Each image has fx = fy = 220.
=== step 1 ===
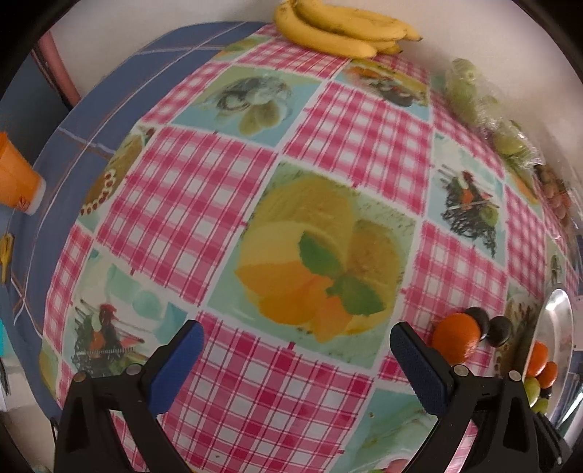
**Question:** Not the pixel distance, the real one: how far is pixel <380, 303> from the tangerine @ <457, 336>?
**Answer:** Around 60 mm, point to point.

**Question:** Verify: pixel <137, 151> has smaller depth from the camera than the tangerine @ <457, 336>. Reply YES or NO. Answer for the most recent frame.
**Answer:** NO

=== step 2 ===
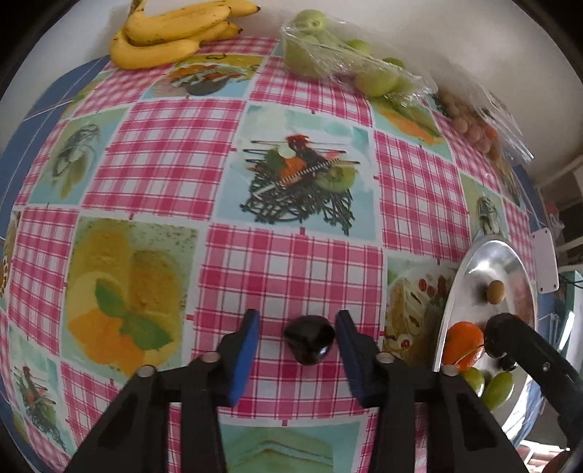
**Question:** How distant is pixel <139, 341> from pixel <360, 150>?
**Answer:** approx 231 mm

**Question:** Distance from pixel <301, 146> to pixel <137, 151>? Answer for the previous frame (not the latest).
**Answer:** It comes to 158 mm.

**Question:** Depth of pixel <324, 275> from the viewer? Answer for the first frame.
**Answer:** That's 143 mm.

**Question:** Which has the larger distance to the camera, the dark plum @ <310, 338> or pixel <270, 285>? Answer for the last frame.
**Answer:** Pixel <270, 285> is further away.

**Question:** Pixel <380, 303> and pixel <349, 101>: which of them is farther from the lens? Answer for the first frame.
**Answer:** Pixel <349, 101> is the more distant one.

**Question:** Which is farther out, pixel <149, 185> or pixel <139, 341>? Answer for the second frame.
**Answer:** Pixel <149, 185> is deeper.

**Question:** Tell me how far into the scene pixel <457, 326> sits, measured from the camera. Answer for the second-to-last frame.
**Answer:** About 113 mm.

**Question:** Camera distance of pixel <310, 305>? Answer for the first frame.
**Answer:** About 138 mm.

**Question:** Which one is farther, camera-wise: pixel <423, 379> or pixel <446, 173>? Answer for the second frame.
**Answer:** Pixel <446, 173>.

